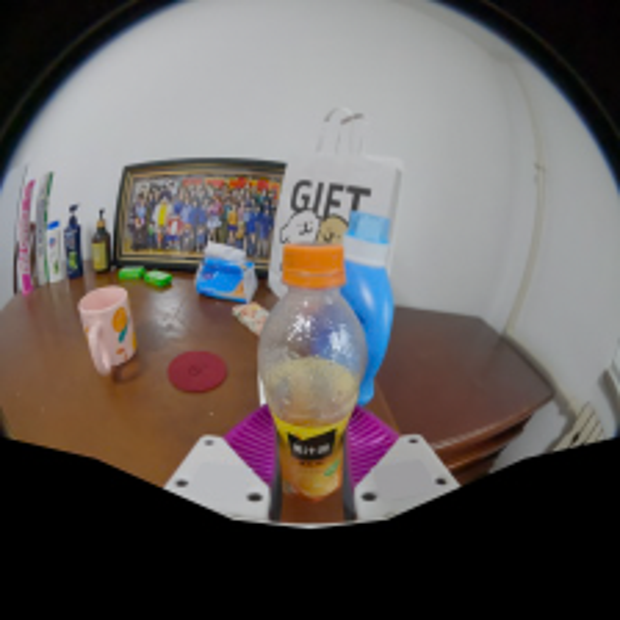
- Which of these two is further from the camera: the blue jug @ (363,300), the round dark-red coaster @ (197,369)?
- The round dark-red coaster
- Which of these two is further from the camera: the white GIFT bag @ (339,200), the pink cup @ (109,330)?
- The white GIFT bag
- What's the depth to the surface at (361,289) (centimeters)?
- 27.0 centimeters
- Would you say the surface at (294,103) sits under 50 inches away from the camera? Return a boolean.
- True
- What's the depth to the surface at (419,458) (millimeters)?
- 74 millimeters
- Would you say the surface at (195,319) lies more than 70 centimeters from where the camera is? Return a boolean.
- False
